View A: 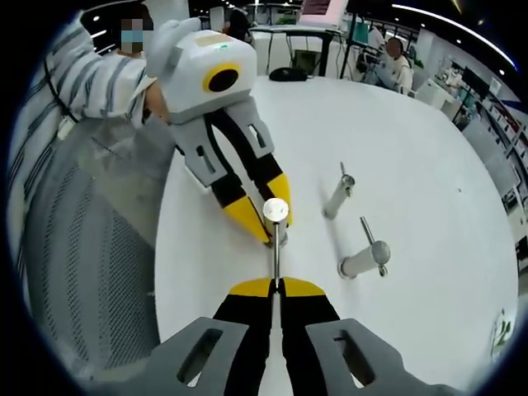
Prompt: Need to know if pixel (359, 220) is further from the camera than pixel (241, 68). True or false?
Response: true

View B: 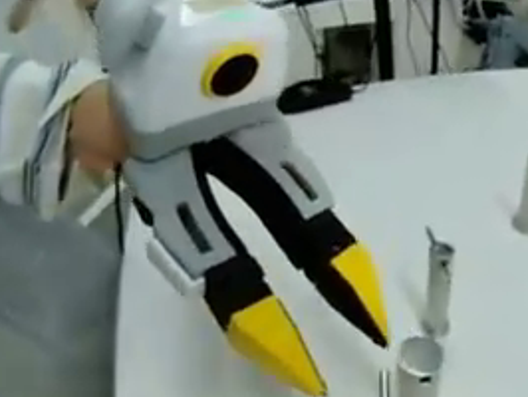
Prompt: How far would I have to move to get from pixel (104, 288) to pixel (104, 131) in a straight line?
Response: about 17.7 centimetres

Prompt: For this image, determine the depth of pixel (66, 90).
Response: about 22.4 centimetres

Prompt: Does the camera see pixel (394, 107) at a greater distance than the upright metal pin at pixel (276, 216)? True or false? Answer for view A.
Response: true

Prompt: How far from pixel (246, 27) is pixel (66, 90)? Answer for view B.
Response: about 12.6 centimetres

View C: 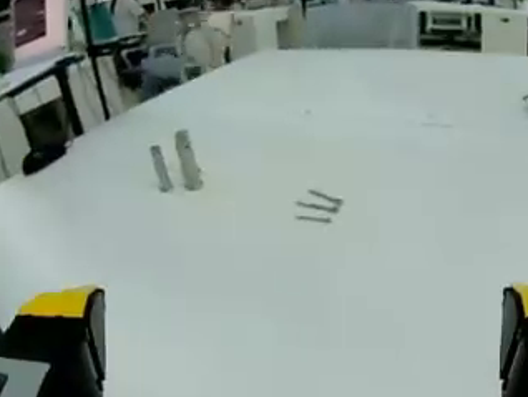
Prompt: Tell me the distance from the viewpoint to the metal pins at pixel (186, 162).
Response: about 43.5 centimetres

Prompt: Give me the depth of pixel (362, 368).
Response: about 21.7 centimetres

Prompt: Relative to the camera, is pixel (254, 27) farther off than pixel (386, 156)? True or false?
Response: true

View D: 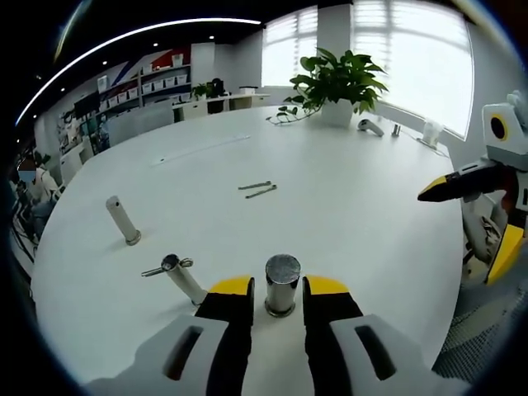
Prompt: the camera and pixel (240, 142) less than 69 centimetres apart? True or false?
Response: true

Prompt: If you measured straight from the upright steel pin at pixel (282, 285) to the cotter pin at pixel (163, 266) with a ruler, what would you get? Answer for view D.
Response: about 7.3 centimetres

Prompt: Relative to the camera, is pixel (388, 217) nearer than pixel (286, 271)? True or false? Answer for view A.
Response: false

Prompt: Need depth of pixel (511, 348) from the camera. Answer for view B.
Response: about 20.3 centimetres

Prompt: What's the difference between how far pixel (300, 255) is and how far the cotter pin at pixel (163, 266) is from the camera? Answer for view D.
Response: about 8.7 centimetres

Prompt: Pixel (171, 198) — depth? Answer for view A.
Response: about 20.6 centimetres

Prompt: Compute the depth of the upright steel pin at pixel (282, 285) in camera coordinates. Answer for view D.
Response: about 8.8 centimetres

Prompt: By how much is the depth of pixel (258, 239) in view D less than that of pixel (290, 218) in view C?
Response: 18.6 centimetres

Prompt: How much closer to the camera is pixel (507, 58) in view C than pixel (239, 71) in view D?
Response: 310.4 centimetres

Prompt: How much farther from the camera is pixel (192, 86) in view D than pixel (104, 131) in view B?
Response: 342.7 centimetres

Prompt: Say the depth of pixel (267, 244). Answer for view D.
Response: about 18.4 centimetres

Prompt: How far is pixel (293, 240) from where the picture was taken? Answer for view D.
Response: about 18.9 centimetres

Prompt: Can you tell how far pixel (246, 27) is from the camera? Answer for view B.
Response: about 15.9 centimetres

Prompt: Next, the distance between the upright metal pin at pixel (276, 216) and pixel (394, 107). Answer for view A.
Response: about 55.5 centimetres

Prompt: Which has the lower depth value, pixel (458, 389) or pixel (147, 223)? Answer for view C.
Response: pixel (458, 389)

